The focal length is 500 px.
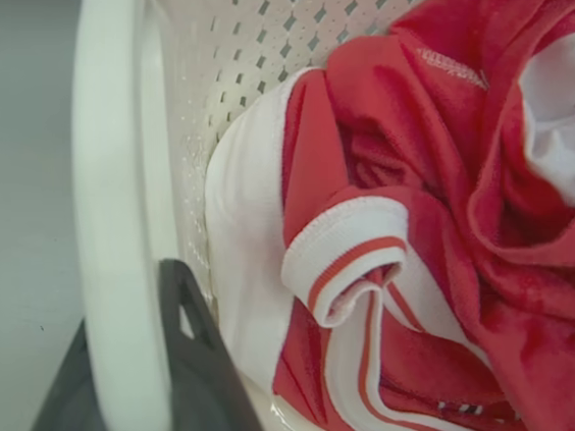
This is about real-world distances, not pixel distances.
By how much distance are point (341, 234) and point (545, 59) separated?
0.312 ft

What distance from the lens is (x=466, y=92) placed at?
0.195 m

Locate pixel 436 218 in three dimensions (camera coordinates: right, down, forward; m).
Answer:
(0.047, 0.002, 0.185)

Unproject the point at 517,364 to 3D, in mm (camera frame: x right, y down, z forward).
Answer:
(68, 46, 172)

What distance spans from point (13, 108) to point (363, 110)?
0.139 meters

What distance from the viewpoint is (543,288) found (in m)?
0.178

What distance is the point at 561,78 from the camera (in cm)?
19.5

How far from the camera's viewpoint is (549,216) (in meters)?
0.184

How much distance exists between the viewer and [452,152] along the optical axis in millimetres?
188

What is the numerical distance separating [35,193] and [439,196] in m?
0.156

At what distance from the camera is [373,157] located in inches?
7.55

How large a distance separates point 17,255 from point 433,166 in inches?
6.35

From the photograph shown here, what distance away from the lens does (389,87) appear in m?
0.192

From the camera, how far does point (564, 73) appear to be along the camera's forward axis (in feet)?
0.636
